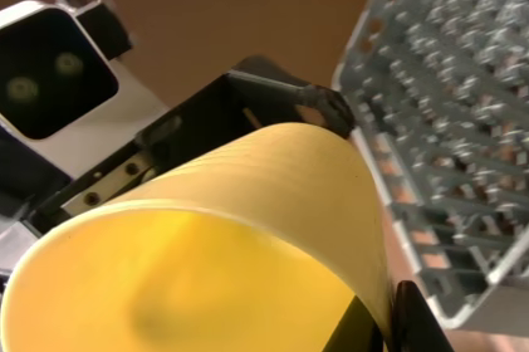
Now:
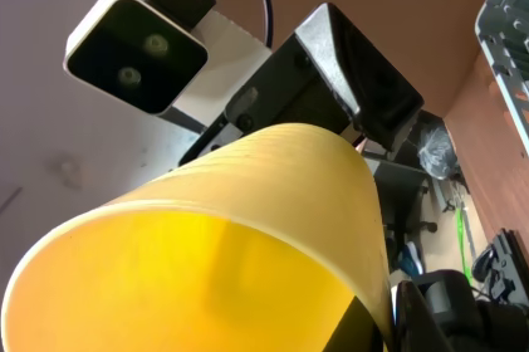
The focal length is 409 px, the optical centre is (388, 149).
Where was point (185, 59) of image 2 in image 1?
moved
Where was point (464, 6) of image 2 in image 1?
[324, 66]
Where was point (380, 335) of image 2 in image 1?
on the gripper
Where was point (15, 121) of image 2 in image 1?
out of view
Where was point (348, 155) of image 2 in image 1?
moved
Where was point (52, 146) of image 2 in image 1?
out of view
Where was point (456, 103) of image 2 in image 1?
hidden
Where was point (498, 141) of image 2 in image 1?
hidden
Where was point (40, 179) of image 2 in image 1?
out of view
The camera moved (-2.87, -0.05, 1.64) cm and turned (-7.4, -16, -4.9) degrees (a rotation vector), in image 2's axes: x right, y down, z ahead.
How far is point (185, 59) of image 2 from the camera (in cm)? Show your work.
In image 1: it moved, so can't triangulate
Depth by eye: about 17.9 cm
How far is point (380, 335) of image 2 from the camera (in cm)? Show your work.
In image 1: it moves with the camera, so can't triangulate
Depth by eye: about 7.1 cm
